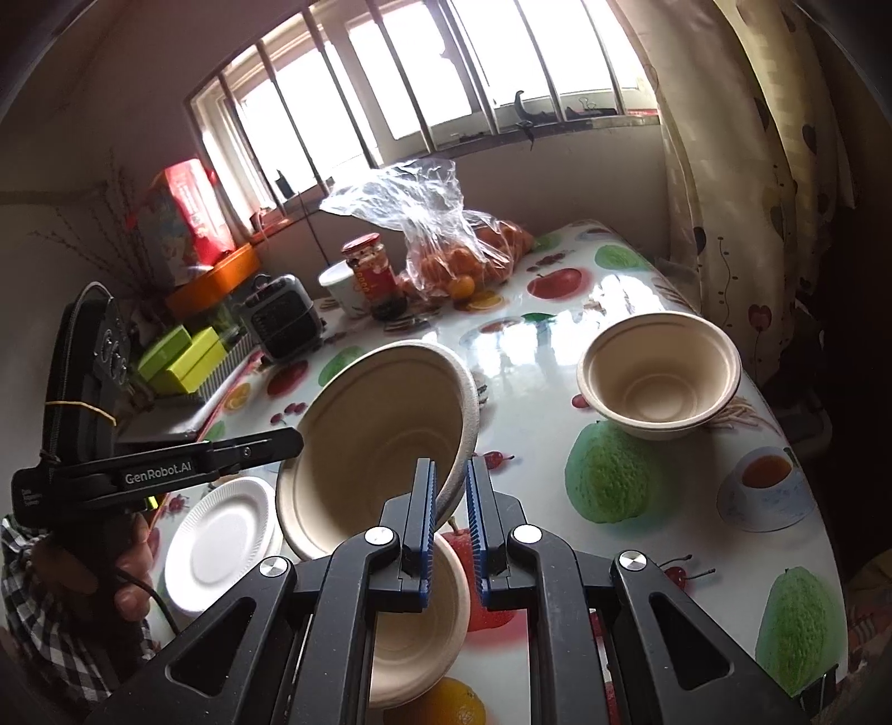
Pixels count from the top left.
**Question:** Suppose the bowl located at (658, 373) moved straight down the image without any sideways drift. Would it end up in the right half of the frame?
**Answer:** Yes.

**Question:** If I flick the bowl located at (658, 373) sideways toward whichever left-or-right border of the image is farthest, does it go right or left?
**Answer:** Left.

